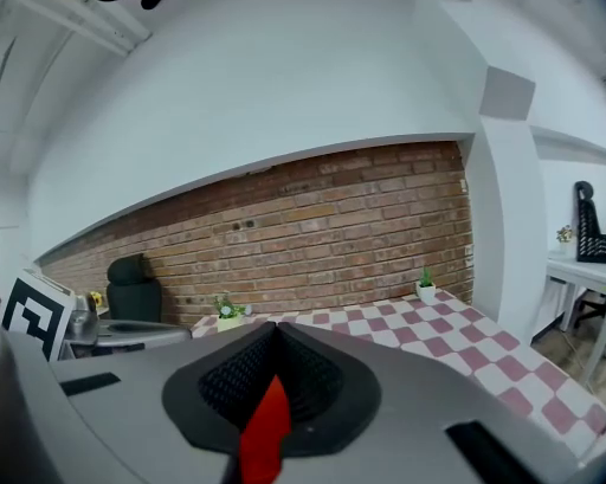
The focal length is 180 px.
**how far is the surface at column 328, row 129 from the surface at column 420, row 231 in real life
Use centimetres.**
58.6 cm

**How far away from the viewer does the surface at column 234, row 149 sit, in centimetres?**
62.0 cm

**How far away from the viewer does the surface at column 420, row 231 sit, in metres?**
0.747 m

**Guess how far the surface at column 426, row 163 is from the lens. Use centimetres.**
71.0 cm

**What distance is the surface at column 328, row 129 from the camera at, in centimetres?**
59.3 cm

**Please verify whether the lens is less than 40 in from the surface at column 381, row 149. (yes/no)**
yes

